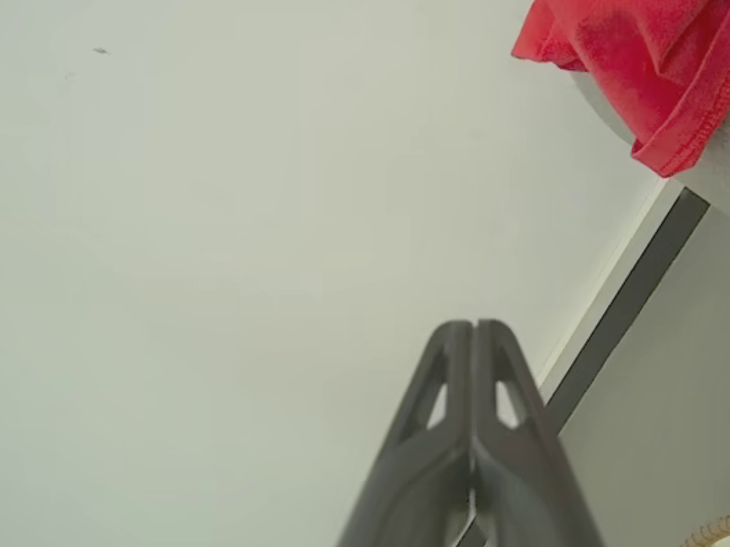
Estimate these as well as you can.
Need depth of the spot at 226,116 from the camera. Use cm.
Approx. 61.4 cm.
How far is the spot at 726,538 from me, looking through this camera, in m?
Approx. 0.378 m.
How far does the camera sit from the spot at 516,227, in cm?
Approx. 66.7 cm.
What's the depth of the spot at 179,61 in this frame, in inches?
Approx. 23.3 in.
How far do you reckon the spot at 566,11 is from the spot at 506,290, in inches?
Approx. 18.9 in.
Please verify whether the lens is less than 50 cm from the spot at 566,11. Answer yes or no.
Yes.
